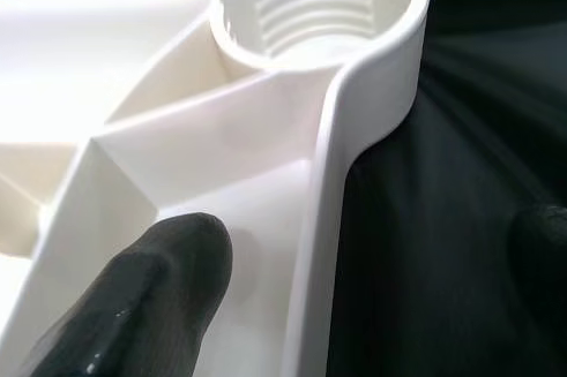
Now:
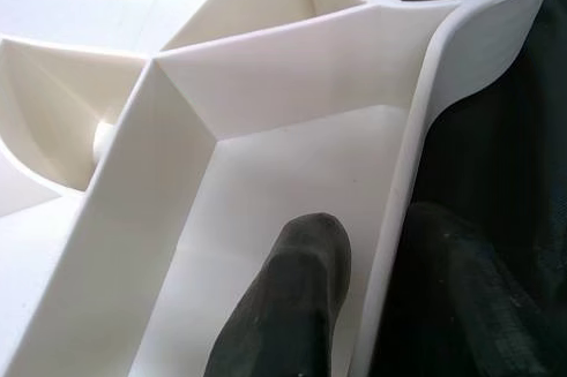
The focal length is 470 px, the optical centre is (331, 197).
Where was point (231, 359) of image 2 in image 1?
on the gripper
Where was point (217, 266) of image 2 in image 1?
out of view
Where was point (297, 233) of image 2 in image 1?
on the gripper
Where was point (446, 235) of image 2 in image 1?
on the gripper
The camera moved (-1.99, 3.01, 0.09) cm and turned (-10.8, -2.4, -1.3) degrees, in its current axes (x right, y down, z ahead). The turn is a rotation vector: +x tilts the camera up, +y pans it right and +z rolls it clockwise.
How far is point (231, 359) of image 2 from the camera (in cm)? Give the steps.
Match in image 1: it moves with the camera, so can't triangulate
Depth ≈ 6.1 cm
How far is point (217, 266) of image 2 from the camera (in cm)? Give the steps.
Match in image 1: out of view, so can't triangulate
Depth ≈ 12.5 cm
